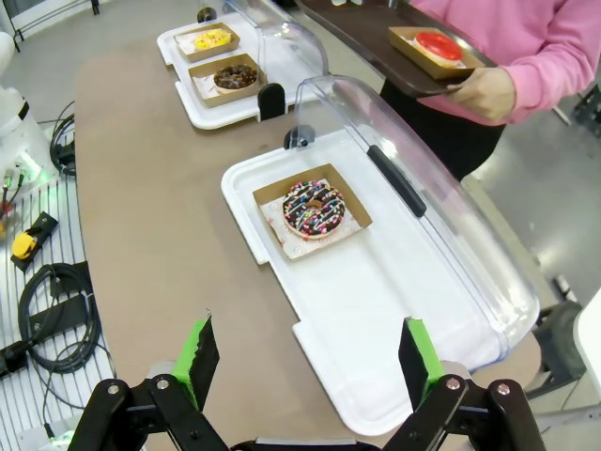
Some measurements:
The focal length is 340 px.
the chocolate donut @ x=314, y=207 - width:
0.091 metres
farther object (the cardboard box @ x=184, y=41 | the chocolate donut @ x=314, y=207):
the cardboard box
